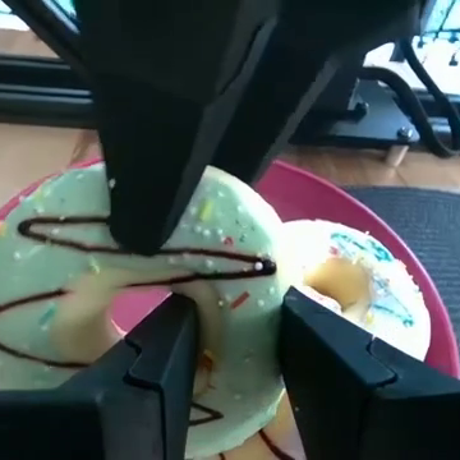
In which direction and by how much should the end effector translate sideways to align with the pale-green donut at pixel [60, 300]? [cm]
left: 4.5 centimetres
Need depth of the pale-green donut at pixel [60, 300] from the camera. [cm]
10.4 centimetres
